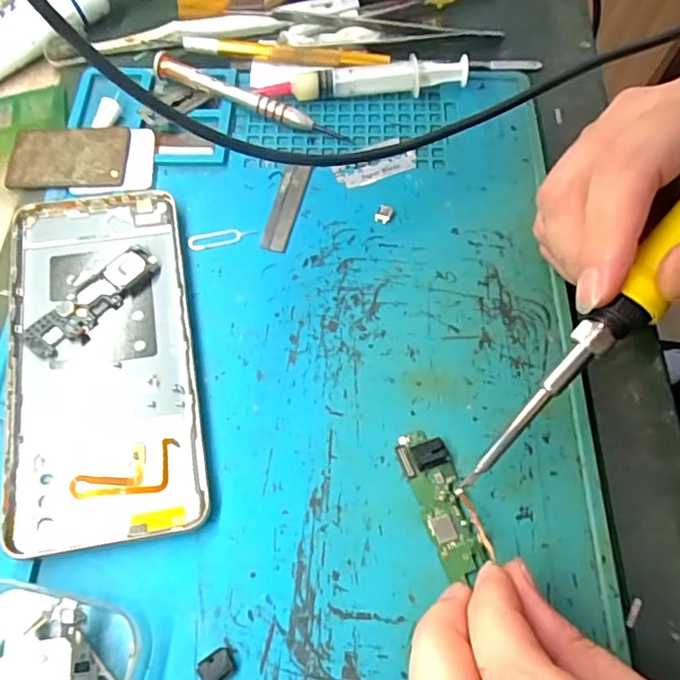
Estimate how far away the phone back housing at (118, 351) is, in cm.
23.1
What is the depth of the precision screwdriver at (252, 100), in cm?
28.6
